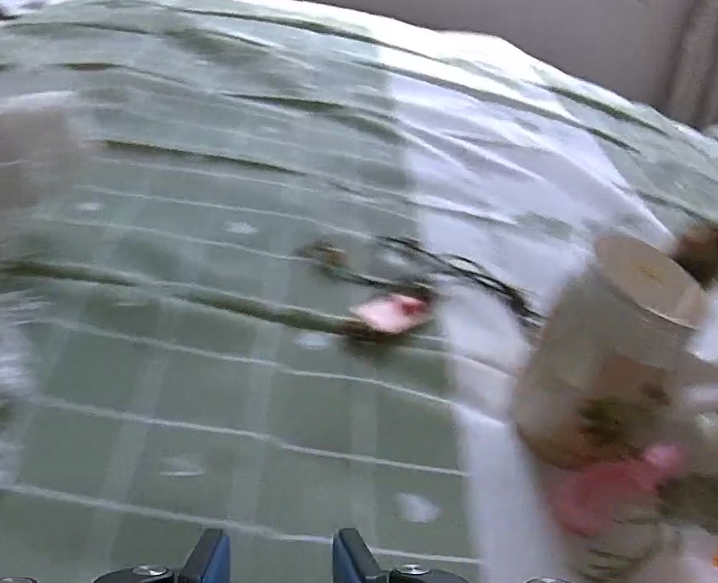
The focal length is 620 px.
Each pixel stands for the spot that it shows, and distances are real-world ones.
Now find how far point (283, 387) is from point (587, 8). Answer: 83.7 in
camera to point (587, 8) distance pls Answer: 75.3 in
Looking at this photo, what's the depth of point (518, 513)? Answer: 10.1 in
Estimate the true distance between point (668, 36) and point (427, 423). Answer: 86.7 in
